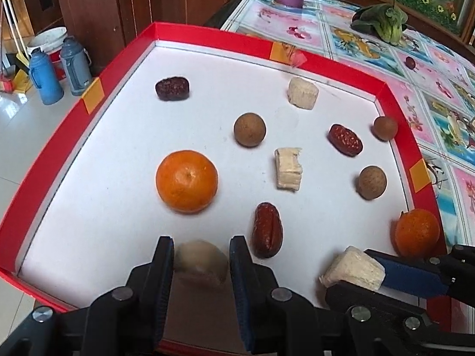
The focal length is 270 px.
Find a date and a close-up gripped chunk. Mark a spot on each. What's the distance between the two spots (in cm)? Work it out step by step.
Date: at (267, 224), depth ≈ 13.1 cm
Close-up gripped chunk: at (201, 264), depth ≈ 10.4 cm
Difference in the image plane ≈ 3.6 cm
Depth difference = 13.1 − 10.4 = 2.7 cm
Distance = √(difference in the image plane² + depth difference²) = √(3.6² + 2.7²) = 4.5 cm
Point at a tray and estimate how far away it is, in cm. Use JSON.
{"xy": [48, 153], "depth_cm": 14.0}
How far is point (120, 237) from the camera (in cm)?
13.8
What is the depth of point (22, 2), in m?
1.18
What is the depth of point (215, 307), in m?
0.12
